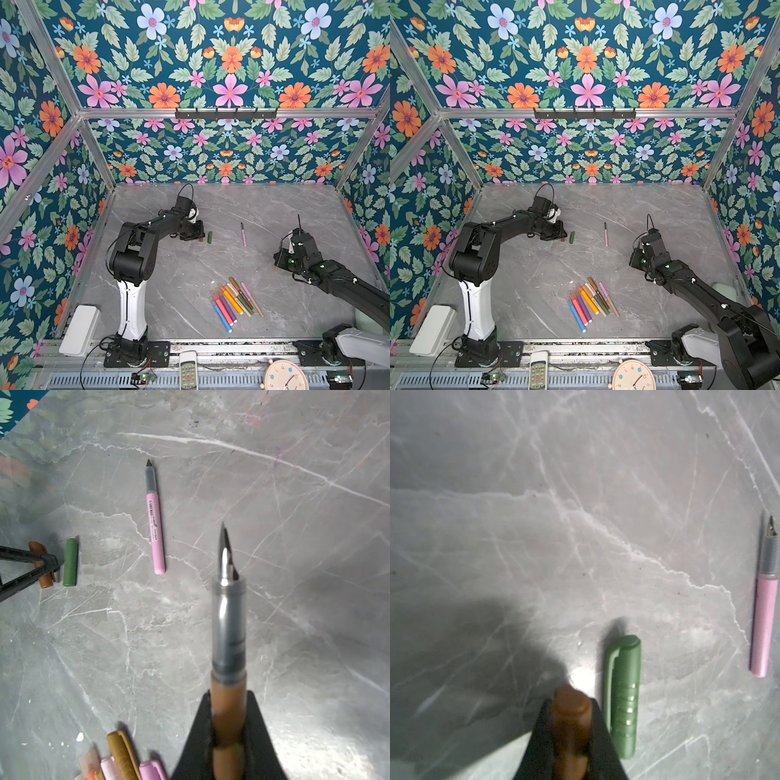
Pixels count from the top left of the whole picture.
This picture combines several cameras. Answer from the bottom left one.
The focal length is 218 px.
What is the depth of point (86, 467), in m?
0.30
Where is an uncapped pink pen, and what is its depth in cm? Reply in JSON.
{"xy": [156, 532], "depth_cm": 21.9}
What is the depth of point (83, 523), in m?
0.29
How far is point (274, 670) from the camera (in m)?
0.16
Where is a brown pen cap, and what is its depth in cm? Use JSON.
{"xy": [43, 580], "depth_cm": 28.6}
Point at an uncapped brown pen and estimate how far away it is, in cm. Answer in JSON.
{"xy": [228, 626], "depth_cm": 6.4}
